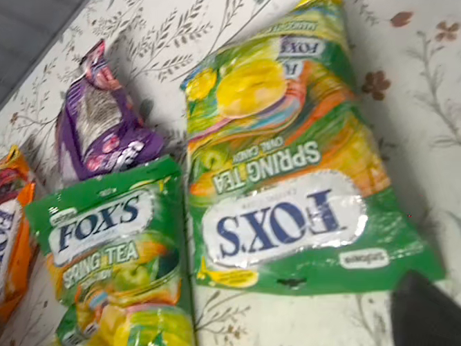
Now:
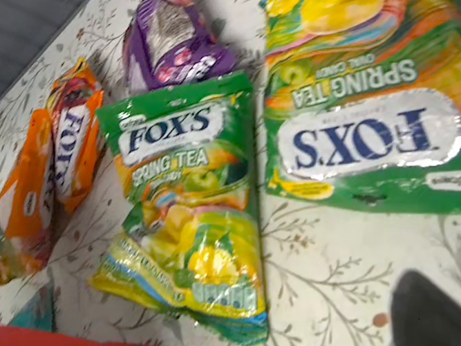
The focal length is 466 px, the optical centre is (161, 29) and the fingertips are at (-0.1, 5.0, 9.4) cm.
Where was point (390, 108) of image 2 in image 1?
[300, 190]
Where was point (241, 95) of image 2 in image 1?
[169, 180]
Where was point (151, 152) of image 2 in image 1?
[81, 250]
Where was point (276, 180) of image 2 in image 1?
[204, 271]
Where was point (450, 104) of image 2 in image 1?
[352, 184]
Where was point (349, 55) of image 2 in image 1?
[261, 139]
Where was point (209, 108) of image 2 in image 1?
[137, 197]
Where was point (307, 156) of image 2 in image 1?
[230, 243]
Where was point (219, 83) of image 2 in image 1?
[147, 169]
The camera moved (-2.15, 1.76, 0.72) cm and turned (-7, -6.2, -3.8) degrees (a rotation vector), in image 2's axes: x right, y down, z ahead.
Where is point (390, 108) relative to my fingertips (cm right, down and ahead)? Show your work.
In image 1: (300, 190)
Lens distortion: small
Corrected for the turn = (300, 190) rotated by (7, 6.2, 3.8) degrees = (342, 144)
Shift in x = 342 − 390 = -48 px
Pixels from centre = 342 − 161 = 181 px
Depth = (focal length × move right − pixels from centre × move ahead) / shift = (466 × (-2.15) − 181 × 0.72) / (-48) = (-1001.9 − 130.32) / (-48) = -1132.22 / (-48) = 23.6 cm
Right of the camera ≈ 11.6 cm
Down from the camera ≈ 3.8 cm
Offset = (right, down, depth) − fingertips = (11.6, 3.8, 23.6) − (-0.1, 5.0, 9.4) = (11.7, -1.2, 14.2) cm
Between the fingers? no
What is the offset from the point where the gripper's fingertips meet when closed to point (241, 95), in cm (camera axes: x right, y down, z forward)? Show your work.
In image 1: (169, 180)
Lens distortion: small
Corrected for the turn = (169, 180) rotated by (7, 6.2, 3.8) degrees = (211, 122)
Shift in x = 211 − 241 = -30 px
Pixels from centre = 211 − 161 = 50 px
Depth = (focal length × move right − pixels from centre × move ahead) / shift = (466 × (-2.15) − 50 × 0.72) / (-30) = (-1001.9 − 36) / (-30) = -1037.9 / (-30) = 34.6 cm
Right of the camera ≈ 5.9 cm
Down from the camera ≈ 4.7 cm
Offset = (right, down, depth) − fingertips = (5.9, 4.7, 34.6) − (-0.1, 5.0, 9.4) = (6.0, -0.3, 25.2) cm
Between the fingers? no
